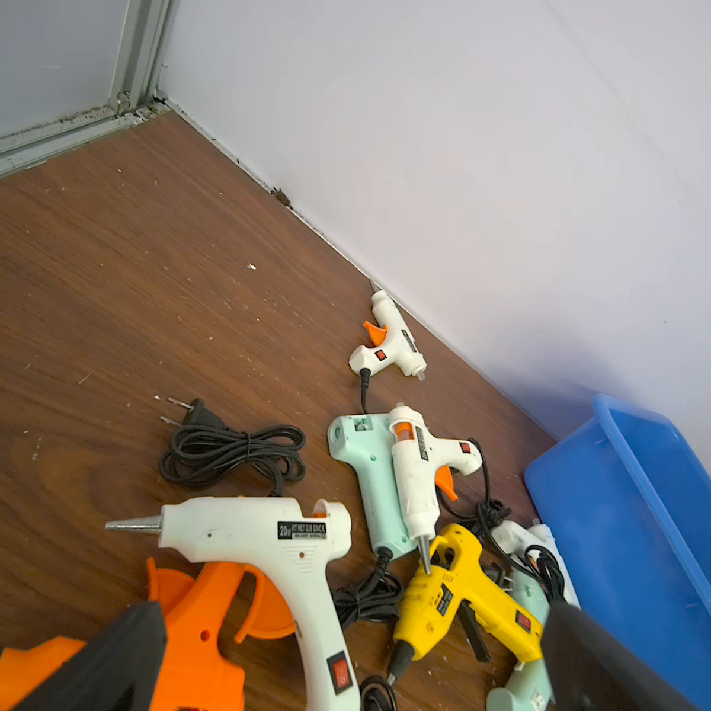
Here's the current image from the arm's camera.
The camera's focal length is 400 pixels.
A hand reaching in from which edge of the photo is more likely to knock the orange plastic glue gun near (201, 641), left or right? Left.
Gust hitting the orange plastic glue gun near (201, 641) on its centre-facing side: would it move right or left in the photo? Left.
